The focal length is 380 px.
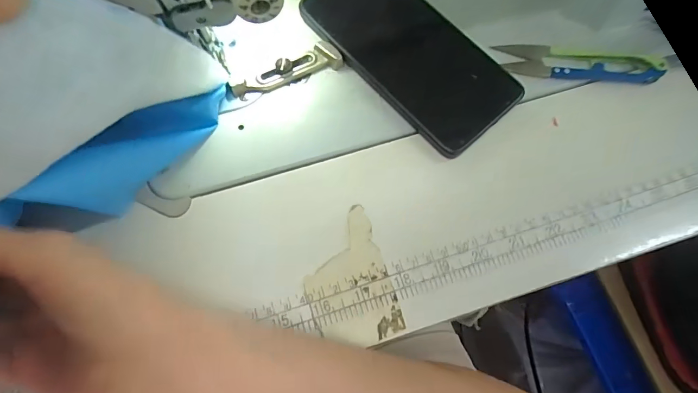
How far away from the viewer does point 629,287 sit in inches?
18.38

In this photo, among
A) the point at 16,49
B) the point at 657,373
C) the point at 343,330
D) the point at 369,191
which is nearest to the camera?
the point at 16,49

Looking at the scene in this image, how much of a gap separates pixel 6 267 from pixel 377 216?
7.25 inches

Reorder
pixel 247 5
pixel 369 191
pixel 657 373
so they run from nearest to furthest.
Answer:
pixel 247 5 < pixel 369 191 < pixel 657 373

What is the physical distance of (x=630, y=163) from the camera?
253 millimetres

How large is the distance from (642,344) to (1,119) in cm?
59.1

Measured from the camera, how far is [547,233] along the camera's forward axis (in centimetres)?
24.5

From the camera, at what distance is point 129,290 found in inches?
6.35

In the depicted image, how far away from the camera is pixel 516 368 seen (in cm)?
67.2

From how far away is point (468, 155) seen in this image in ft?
0.863

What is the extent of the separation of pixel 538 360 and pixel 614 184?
1.815 ft

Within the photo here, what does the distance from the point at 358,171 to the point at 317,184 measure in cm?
2.9

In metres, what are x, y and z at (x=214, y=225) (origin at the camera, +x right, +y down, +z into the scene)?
(-0.087, 0.019, 0.248)

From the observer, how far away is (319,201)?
252mm

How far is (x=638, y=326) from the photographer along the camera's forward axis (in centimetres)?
44.8

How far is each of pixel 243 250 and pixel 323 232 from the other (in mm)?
51

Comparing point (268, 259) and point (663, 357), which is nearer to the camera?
point (268, 259)

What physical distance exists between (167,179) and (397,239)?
156 mm

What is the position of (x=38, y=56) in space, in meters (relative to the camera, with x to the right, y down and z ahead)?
(-0.103, -0.046, 0.127)

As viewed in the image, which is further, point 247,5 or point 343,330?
point 343,330

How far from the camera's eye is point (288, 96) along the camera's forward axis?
27.7 centimetres

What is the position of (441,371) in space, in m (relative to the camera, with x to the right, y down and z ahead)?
(0.057, 0.108, 0.238)

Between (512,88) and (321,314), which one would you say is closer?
(321,314)
